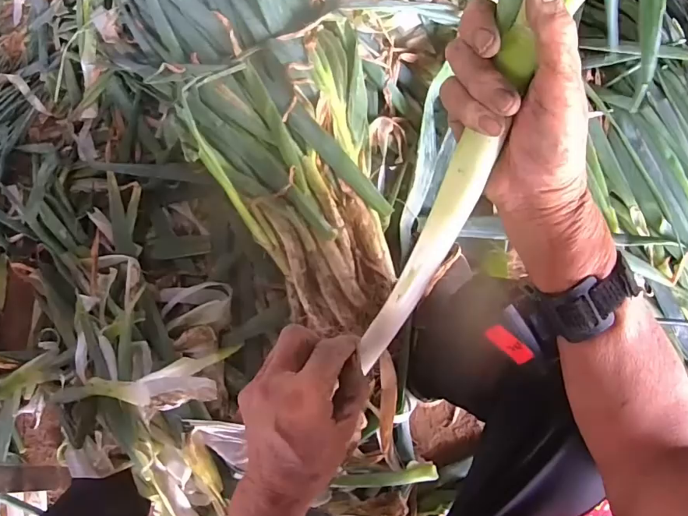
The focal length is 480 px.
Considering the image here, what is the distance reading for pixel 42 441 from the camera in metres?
0.778

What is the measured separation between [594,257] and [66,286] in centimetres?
88.2

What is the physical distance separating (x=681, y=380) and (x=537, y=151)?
192 millimetres

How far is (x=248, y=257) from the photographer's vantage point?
2.747 feet

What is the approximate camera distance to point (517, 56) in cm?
22.2

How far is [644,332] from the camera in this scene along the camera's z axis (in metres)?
0.254

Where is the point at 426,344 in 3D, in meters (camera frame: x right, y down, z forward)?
(0.120, 0.124, 0.676)

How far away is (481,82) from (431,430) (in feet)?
2.133

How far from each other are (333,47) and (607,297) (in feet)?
2.267

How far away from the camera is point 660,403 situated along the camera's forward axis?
0.252 metres

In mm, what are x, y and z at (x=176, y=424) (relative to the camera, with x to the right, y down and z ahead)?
(-244, 257, 663)

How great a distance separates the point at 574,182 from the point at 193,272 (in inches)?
28.62

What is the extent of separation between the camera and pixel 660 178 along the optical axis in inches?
28.60

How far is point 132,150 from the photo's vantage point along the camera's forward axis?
0.887m

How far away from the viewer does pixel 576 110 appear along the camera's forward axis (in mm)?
211

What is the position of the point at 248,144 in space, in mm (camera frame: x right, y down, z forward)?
(-159, -190, 776)

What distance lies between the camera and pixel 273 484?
11.74 inches
